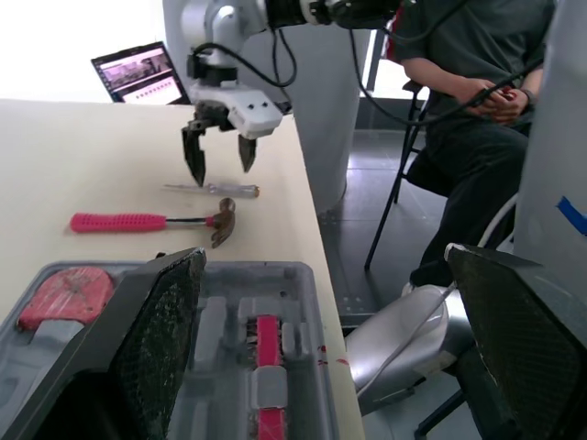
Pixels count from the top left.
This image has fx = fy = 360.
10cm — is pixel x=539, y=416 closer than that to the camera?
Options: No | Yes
Yes

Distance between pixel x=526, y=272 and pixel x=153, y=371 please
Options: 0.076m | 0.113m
0.076m

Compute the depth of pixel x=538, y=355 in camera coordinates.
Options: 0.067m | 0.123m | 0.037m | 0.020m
0.067m

